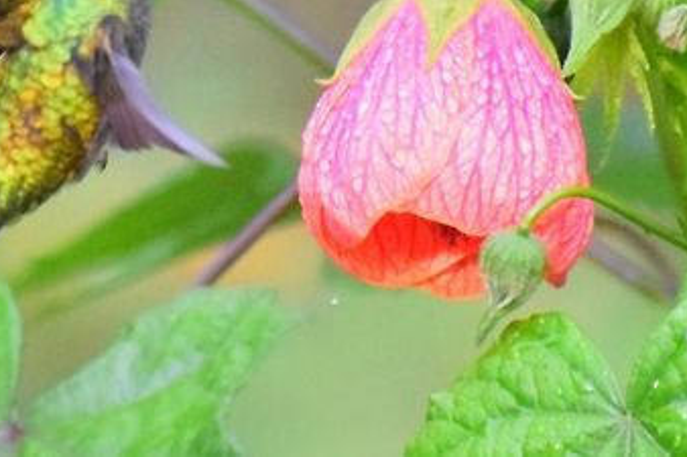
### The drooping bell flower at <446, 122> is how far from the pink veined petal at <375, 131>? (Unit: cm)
Looks like 1.2cm.

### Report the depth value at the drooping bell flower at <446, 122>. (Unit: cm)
Looks like 56.2cm.

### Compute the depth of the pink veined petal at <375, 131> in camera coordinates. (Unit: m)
That's 0.564m.

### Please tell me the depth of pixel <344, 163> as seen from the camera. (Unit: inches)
Maybe 22.3in.

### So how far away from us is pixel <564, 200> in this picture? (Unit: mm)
Looks like 563mm.

